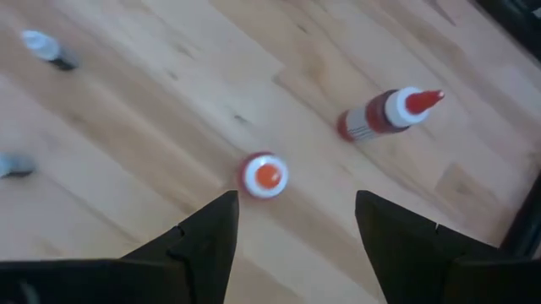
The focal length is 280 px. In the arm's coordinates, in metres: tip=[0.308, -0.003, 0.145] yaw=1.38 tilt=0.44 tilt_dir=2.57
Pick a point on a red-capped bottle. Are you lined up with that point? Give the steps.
Red-capped bottle: at (397, 109)
Going straight down, the gripper lands at: (253, 179)
Offset right in the image ≈ 0.094 m
Offset up in the image ≈ 0.055 m
Image right, in the arm's axes = (cos(yaw), sin(yaw)) = (cos(1.38), sin(1.38)) = (0.190, 0.982)
Image up, in the arm's axes = (-sin(yaw), cos(yaw)) = (-0.982, 0.190)
Move = offset right · image right + offset up · image up = 0.094 · (0.190, 0.982) + 0.055 · (-0.982, 0.190) = (-0.036, 0.103) m
New position = tip + move = (0.308, -0.003) + (-0.036, 0.103) = (0.272, 0.100) m
Distance to move = √((-0.036)² + 0.103²) = 0.109 m
Lined up (within 0.02 m)? 0.109 ≥ 0.02, so no
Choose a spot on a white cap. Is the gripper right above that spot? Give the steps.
White cap: at (44, 46)
Going straight down, the gripper lands at: (253, 179)
Offset right in the image ≈ -0.168 m
Offset up in the image ≈ 0.105 m
Image right, in the arm's axes = (cos(yaw), sin(yaw)) = (cos(1.38), sin(1.38)) = (0.190, 0.982)
Image up, in the arm's axes = (-sin(yaw), cos(yaw)) = (-0.982, 0.190)
Move = offset right · image right + offset up · image up = -0.168 · (0.190, 0.982) + 0.105 · (-0.982, 0.190) = (-0.135, -0.145) m
New position = tip + move = (0.308, -0.003) + (-0.135, -0.145) = (0.173, -0.148) m
Distance to move = √((-0.135)² + (-0.145)²) = 0.198 m
Lined up (within 0.02 m)? 0.198 ≥ 0.02, so no
